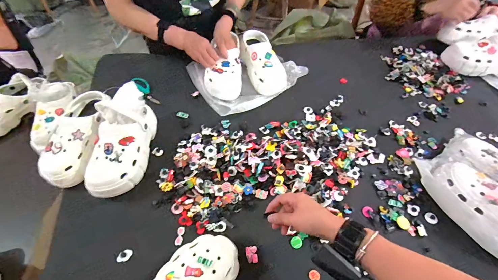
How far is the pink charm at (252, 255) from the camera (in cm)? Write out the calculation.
Endpoints: (252, 245), (252, 263)
Real size ≈ 3.8 cm
Size in pixels = 263 - 245 = 18 px
Focal length ≈ 250 px
Depth = focal length × real size / size in pixels = 250 × 3.8 / 18 = 52.8 cm
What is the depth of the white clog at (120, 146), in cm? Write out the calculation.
Endpoints: (130, 81), (113, 197)
Real size ≈ 29.0 cm
Size in pixels = √((130 - 113)² + (197 - 81)²) = 117 px
Depth = focal length × real size / size in pixels = 250 × 29.0 / 117 = 62.0 cm
